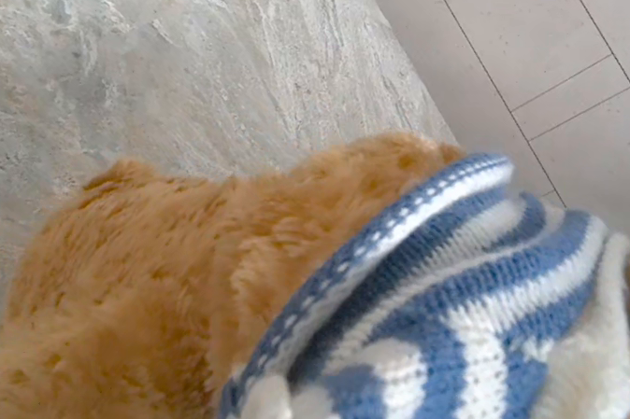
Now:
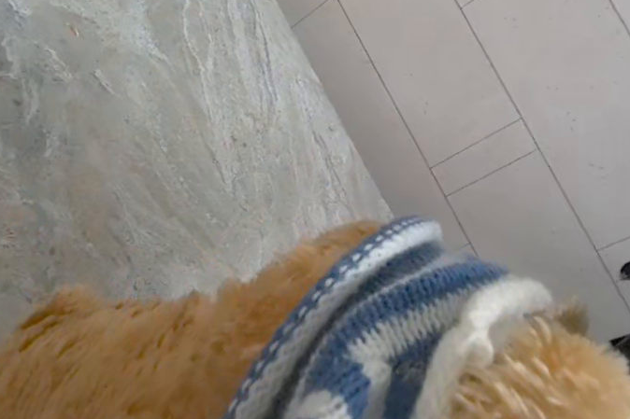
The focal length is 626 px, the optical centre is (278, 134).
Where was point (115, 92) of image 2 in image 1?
[174, 42]
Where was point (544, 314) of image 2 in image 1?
moved
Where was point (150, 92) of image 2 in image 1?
[210, 41]
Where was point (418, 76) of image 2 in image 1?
[495, 15]
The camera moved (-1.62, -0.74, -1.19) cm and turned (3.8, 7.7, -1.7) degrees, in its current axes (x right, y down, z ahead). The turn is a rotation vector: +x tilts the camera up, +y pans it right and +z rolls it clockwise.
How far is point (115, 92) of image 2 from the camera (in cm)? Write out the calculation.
Same point in image 1: (174, 42)
Lens distortion: small
Without the rotation = (174, 42) rotated by (-3.8, -7.7, 1.7) degrees = (88, 78)
Disparity in x = 88 - 115 = -27 px
Pixels from centre = 88 - 278 = -190 px
Depth = (focal length * move right - pixels from centre * move ahead) / disparity = (626 * (-1.62) - (-190) * (-1.19)) / (-27) = (-1014.12 - 226.1) / (-27) = -1240.22 / (-27) = 45.9 cm
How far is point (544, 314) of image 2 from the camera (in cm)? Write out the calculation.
Same point in image 1: it moved, so can't triangulate
Depth ≈ 14.2 cm
